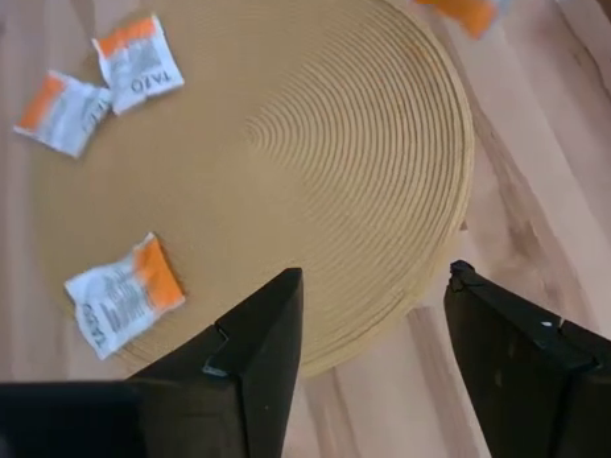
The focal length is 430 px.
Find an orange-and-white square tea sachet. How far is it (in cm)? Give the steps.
Position in the image: (127, 291)
Edges: (78, 324), (171, 270)
Size in pixels = √((171 − 78)² + (324 − 270)²) = 108 px
Actual size ≈ 7.8 cm
Distance = focal length × actual size ÷ size in pixels = 430 × 7.8 ÷ 108 = 31.1 cm
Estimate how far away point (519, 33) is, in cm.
35.7
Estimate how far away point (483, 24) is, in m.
0.26
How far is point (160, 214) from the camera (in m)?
0.34
